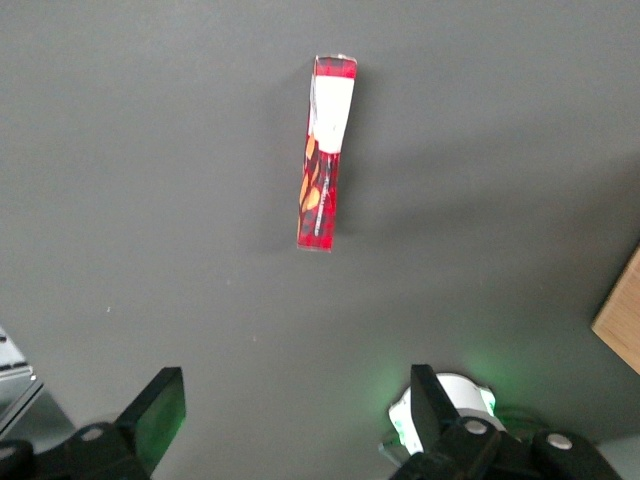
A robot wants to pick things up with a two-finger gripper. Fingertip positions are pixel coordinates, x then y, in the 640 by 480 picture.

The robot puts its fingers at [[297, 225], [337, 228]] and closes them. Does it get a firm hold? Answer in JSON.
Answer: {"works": false, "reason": "off_balance"}

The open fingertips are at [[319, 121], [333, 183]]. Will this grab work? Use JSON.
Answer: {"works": false, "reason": "too_narrow"}

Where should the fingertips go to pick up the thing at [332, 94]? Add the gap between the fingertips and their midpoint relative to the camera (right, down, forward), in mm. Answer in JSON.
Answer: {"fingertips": [[304, 155], [346, 160]], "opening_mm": 49, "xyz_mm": [3, -98, 438]}

